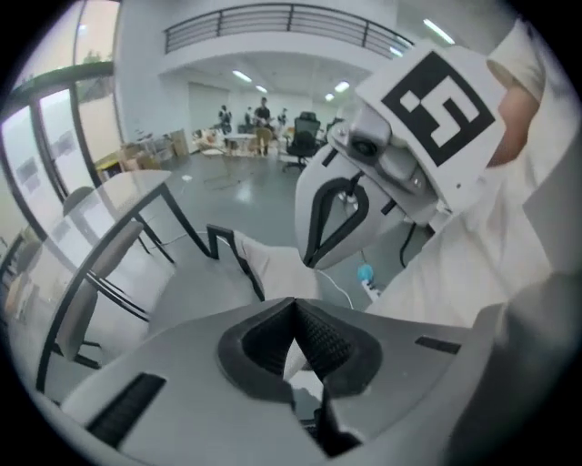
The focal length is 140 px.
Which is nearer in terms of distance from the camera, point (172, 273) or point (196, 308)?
point (196, 308)

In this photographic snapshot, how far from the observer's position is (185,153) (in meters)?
3.271

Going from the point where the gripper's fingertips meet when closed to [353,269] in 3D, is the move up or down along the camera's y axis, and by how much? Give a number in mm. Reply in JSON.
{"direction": "down", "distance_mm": 315}

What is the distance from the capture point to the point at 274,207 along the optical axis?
1.770m

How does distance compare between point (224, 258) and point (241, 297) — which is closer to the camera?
point (241, 297)

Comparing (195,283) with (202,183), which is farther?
(202,183)

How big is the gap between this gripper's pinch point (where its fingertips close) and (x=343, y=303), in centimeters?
106.1

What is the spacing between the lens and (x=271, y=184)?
224.1 cm

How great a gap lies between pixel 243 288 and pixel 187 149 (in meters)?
5.053

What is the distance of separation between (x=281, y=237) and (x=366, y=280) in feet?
3.023

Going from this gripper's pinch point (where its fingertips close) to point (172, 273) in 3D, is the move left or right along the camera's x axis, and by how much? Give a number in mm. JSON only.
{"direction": "left", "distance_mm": 1038}

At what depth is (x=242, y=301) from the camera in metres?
0.881

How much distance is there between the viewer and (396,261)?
1.327 m

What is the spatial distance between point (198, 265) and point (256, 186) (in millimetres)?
1529

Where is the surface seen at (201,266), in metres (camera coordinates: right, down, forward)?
(-0.785, 0.306, 1.022)

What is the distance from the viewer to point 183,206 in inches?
59.97

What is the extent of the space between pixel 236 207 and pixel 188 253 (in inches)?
32.39

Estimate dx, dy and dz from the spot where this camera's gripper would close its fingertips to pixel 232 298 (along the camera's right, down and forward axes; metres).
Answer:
(-0.451, 0.439, 0.778)

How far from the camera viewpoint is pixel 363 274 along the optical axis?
1.122 metres

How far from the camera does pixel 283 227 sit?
152.5cm

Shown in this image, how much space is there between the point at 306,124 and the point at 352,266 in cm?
270.0

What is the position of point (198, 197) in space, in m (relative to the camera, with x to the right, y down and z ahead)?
(-1.349, -0.462, 1.701)

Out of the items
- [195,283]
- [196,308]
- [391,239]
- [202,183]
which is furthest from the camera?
[202,183]

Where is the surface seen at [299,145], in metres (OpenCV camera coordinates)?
(0.128, -1.786, 2.602)

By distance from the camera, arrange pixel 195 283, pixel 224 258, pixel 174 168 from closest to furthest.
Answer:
pixel 195 283, pixel 224 258, pixel 174 168

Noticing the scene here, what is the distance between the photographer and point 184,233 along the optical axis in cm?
121.7

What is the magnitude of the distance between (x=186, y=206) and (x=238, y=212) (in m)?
0.756
